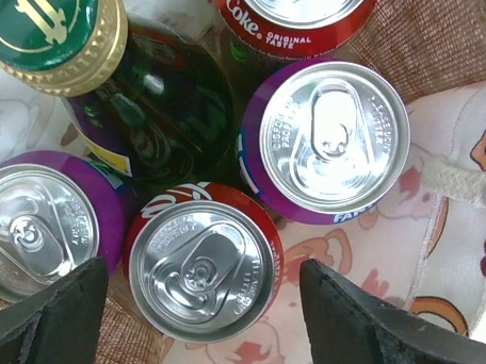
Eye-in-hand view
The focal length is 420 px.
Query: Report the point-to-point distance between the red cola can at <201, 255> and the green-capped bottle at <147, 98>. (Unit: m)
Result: 0.058
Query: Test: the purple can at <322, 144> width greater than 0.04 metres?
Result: yep
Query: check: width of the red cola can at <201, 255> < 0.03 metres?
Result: nope
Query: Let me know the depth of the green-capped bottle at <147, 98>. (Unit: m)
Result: 0.137
